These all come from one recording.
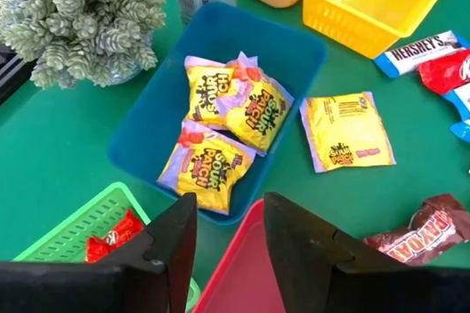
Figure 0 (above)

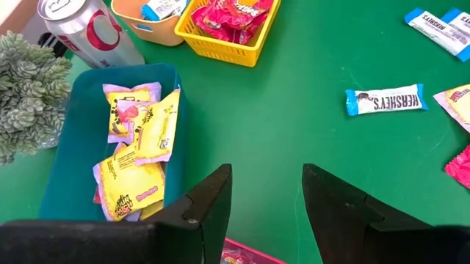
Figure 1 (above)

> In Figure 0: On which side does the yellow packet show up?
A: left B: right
B
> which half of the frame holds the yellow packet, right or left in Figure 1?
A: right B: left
B
